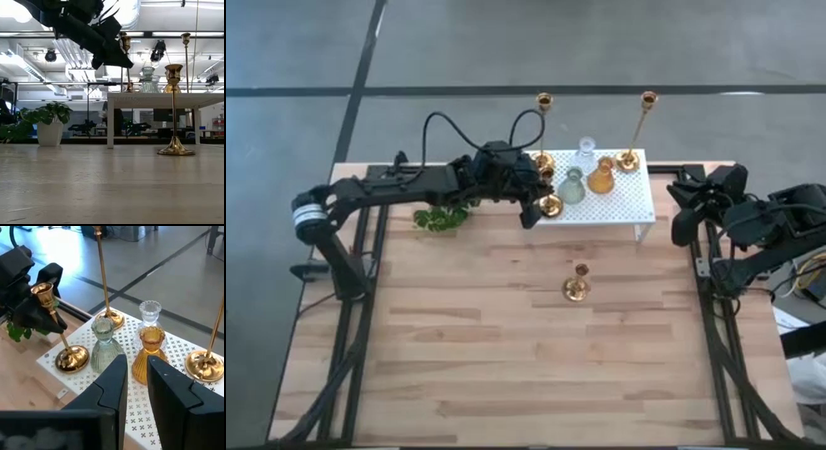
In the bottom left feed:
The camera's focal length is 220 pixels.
Prompt: how far ahead along the gripper direction is the short gold candlestick at 72,359
Don't use digits.
Response: ten inches

Prompt: The short gold candlestick at 72,359, left of the hand or right of it?
Response: left

